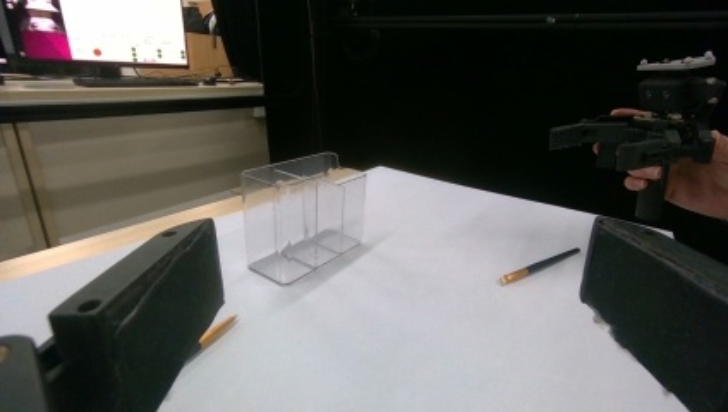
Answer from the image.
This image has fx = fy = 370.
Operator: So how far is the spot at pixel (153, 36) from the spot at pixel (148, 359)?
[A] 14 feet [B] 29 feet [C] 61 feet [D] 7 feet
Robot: [D]
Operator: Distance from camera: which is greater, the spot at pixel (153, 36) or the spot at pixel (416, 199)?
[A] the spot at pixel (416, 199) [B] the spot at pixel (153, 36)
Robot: [B]
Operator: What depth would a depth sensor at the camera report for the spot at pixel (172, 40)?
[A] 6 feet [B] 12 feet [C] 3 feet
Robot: [A]
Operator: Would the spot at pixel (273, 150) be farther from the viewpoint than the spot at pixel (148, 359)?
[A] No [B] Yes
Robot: [B]
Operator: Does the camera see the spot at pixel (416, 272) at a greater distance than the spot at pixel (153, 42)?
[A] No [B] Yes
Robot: [A]
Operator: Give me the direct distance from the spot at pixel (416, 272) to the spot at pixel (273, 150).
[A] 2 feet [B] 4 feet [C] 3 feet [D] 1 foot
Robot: [B]
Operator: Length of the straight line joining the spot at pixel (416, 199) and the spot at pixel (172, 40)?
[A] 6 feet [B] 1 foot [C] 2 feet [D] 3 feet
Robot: [A]
